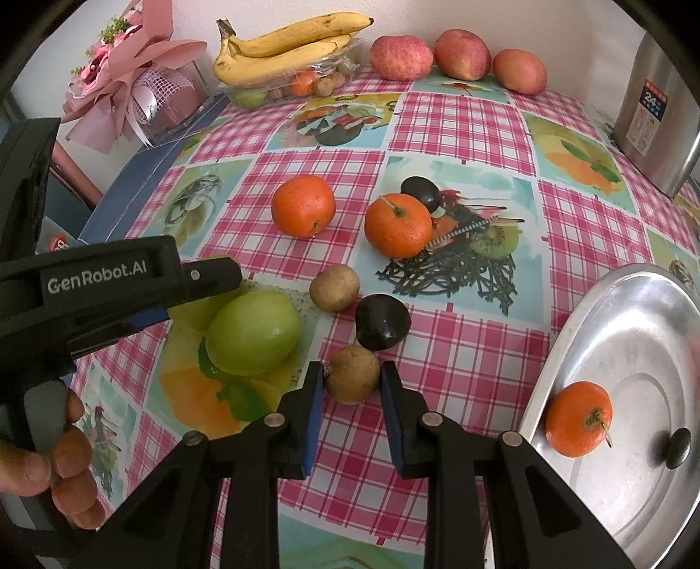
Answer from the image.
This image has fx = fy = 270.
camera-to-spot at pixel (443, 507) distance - 4cm
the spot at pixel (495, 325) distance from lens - 13cm
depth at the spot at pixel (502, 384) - 11cm
